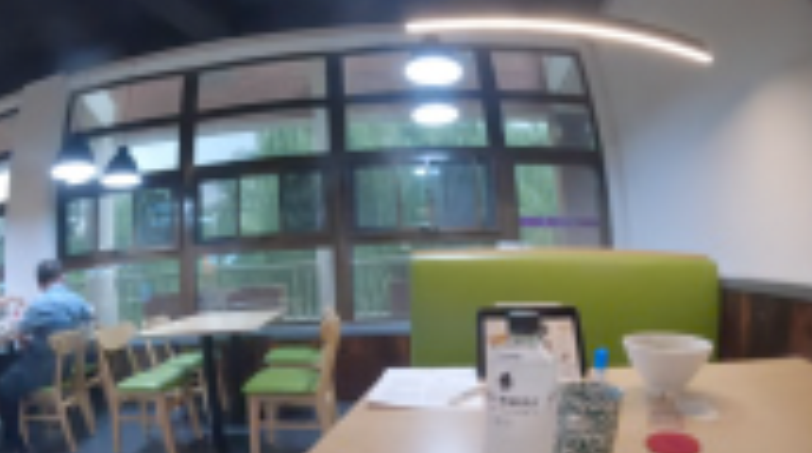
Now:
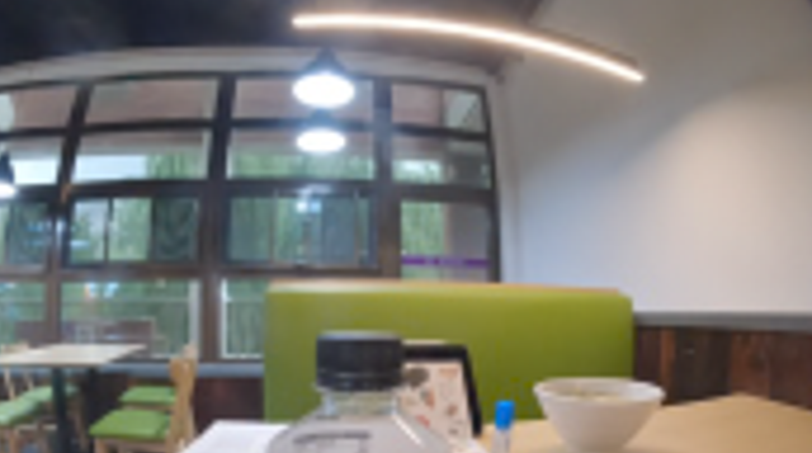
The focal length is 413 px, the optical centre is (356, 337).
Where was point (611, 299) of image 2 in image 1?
[700, 265]
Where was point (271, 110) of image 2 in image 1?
[381, 85]
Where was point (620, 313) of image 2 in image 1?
[707, 278]
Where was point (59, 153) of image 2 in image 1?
[177, 140]
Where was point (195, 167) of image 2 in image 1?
[311, 141]
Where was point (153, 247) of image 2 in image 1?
[283, 219]
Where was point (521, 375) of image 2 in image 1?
[624, 331]
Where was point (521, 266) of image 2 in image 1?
[628, 226]
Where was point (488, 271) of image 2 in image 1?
[599, 231]
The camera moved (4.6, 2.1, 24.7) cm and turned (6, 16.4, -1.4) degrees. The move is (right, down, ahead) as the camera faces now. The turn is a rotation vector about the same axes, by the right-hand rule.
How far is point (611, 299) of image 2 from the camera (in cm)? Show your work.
Match in image 1: (700, 265)
Lens distortion: too large to triangulate
Depth ≈ 134.5 cm
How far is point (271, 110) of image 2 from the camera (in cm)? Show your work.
Match in image 1: (381, 85)
Lens distortion: too large to triangulate
Depth ≈ 290.5 cm
